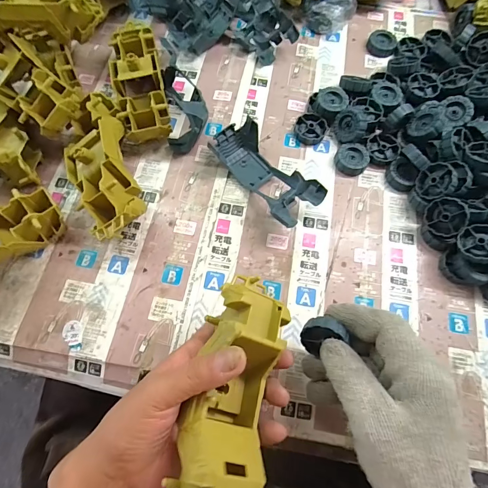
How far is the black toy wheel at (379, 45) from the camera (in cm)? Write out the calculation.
Endpoints: (366, 44), (397, 44)
Physical size: about 4.3 cm
Apparent size = 397 - 366 = 31 px
Focal length: about 350 px
Depth = focal length * physical size / apparent size = 350 * 4.3 / 31 = 48.5 cm
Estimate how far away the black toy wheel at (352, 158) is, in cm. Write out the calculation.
Endpoints: (334, 159), (370, 159)
Physical size: about 4.2 cm
Apparent size = 370 - 334 = 36 px
Depth = focal length * physical size / apparent size = 350 * 4.2 / 36 = 40.8 cm
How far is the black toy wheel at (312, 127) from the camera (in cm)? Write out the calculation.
Endpoints: (293, 129), (327, 129)
Physical size: about 4.2 cm
Apparent size = 327 - 293 = 34 px
Depth = focal length * physical size / apparent size = 350 * 4.2 / 34 = 43.2 cm
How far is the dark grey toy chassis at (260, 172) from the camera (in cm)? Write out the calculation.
Endpoints: (231, 124), (315, 206)
Physical size: about 13.2 cm
Apparent size = sqrt((315 - 231)^2 + (206 - 124)^2) = 117 px
Depth = focal length * physical size / apparent size = 350 * 13.2 / 117 = 39.5 cm
